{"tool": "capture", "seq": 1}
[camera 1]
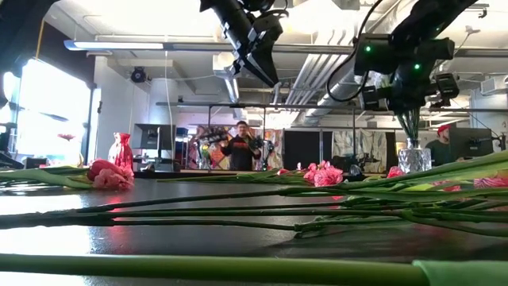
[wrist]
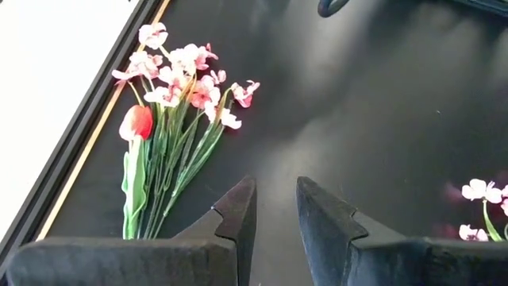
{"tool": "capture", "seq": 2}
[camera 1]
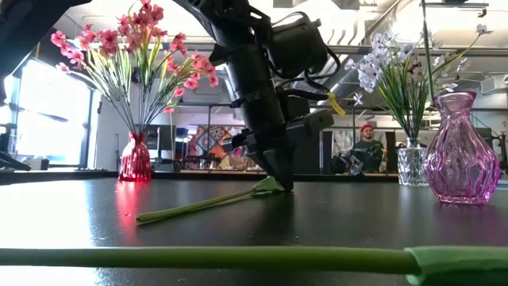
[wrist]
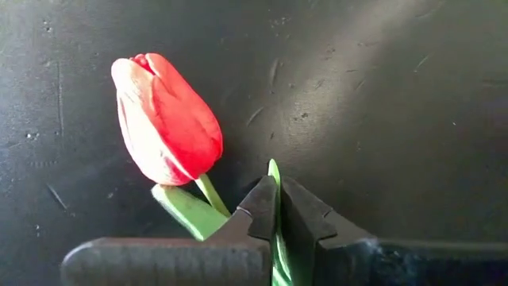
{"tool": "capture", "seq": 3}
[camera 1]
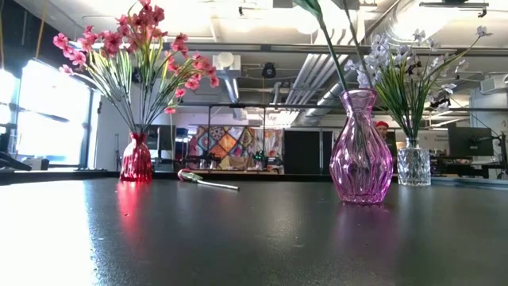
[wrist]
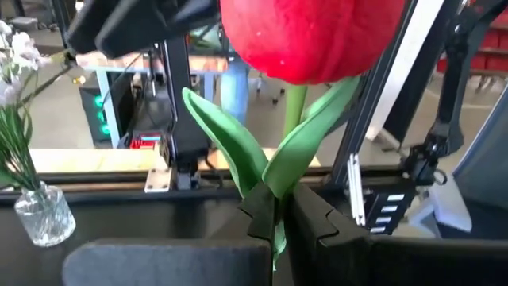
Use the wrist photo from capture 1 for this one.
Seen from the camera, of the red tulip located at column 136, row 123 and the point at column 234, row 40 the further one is the point at column 234, row 40.
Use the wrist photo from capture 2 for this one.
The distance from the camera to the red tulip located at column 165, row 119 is 8.4 cm.
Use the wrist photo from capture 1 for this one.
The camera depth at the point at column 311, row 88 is 34.4 cm.
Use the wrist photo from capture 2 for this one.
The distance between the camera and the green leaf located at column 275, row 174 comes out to 10.6 cm.
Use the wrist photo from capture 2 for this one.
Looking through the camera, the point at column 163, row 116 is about 8.4 cm away.
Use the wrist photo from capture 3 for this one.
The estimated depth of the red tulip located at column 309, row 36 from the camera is 6.9 cm.
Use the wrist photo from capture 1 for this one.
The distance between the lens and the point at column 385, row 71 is 35.7 cm.
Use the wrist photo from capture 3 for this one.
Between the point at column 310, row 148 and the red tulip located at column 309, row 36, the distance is 4.0 cm.
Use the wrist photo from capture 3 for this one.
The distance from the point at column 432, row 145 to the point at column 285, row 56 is 69.2 cm.
